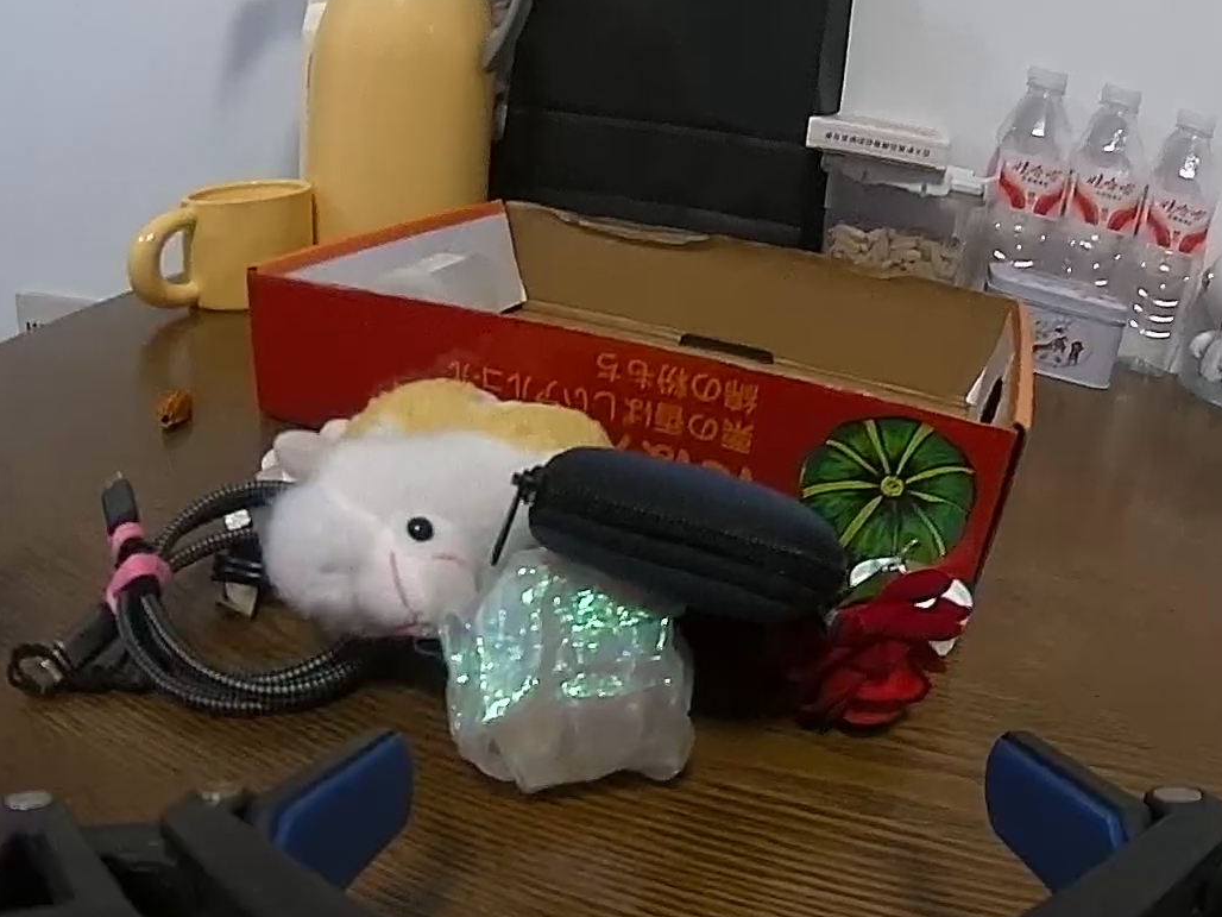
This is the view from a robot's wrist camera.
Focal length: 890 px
Toward the shiny plastic wrap at (571, 677) in the image: is the dark zip pouch moved up or down?

down

Is the width of the shiny plastic wrap at (571, 677) smaller than 3.7 centimeters? Write 1 for yes and 0 for no.

0

Compared with 1 centimeter, is the dark zip pouch narrower? Write 1 for yes and 0 for no.

0

